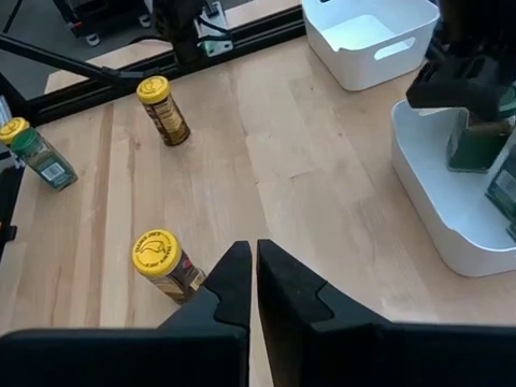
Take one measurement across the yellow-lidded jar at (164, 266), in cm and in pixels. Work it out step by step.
True span ≈ 4.3 cm
Edge pixels: (150, 281), (182, 250)
Apparent span = sqrt((182 - 150)^2 + (281 - 250)^2) = 45 px
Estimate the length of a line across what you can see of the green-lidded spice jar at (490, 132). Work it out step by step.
True span ≈ 4.6 cm
Edge pixels: (469, 118), (505, 142)
Apparent span = sqrt((505 - 469)^2 + (142 - 118)^2) = 43 px
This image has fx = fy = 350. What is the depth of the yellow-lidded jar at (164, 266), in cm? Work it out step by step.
Distance = focal length * true span / apparent span = 350 * 4.3 / 45 = 33.4 cm
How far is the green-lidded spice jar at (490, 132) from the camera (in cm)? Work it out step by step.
Distance = focal length * true span / apparent span = 350 * 4.6 / 43 = 37.4 cm
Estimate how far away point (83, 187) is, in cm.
58.6
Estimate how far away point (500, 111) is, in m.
0.323
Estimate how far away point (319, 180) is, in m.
0.464
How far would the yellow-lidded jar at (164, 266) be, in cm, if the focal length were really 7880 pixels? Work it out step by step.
Distance = focal length * true span / apparent span = 7880 * 4.3 / 45 = 753.0 cm
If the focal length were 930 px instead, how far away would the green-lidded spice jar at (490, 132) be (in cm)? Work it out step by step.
Distance = focal length * true span / apparent span = 930 * 4.6 / 43 = 99.5 cm
